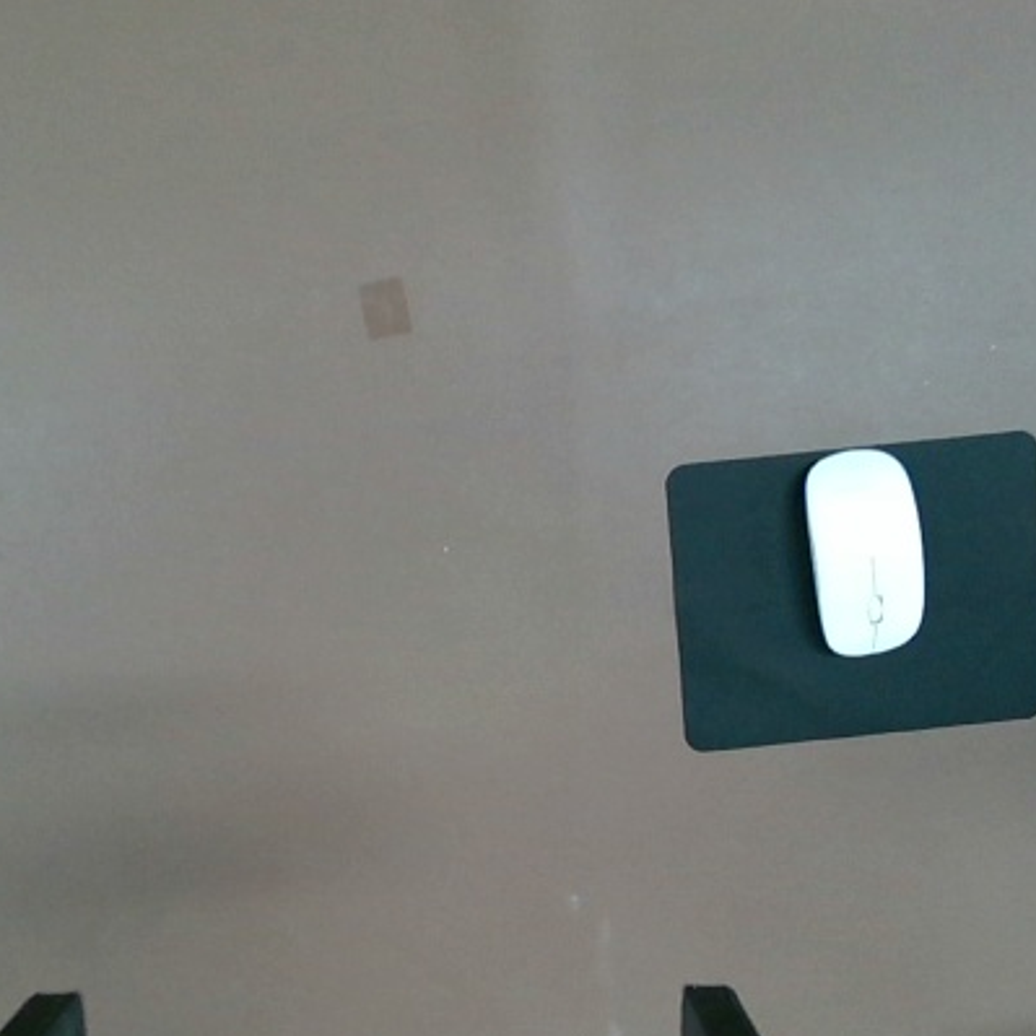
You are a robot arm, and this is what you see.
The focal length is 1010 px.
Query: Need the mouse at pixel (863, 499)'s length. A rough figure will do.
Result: About 11 cm
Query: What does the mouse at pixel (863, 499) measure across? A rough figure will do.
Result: About 6 cm
